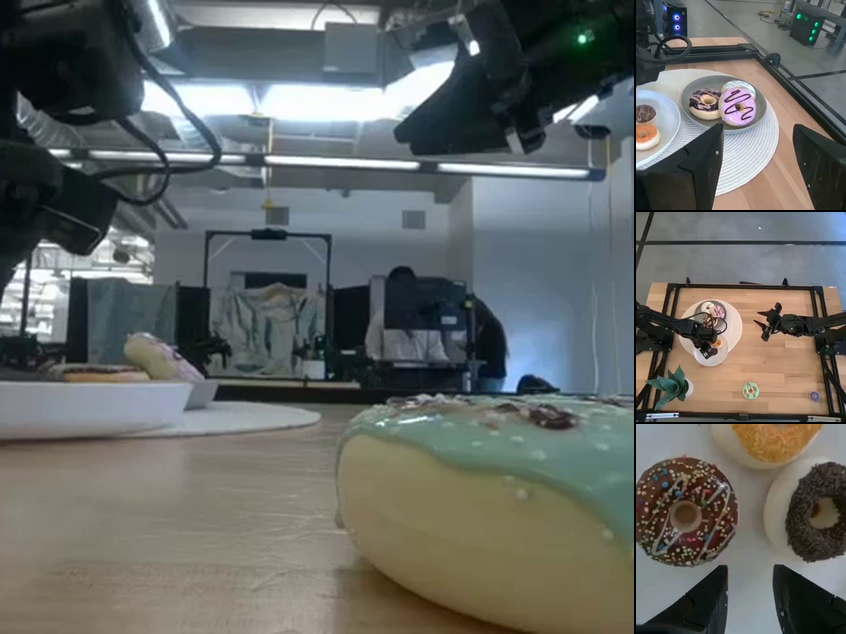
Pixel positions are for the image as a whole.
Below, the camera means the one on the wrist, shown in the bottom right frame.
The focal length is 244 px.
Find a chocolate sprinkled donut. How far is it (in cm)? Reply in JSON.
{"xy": [684, 510], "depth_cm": 9.2}
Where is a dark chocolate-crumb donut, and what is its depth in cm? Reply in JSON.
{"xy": [823, 510], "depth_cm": 11.4}
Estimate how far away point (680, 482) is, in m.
0.083
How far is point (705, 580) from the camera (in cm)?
8.4
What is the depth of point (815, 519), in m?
0.116
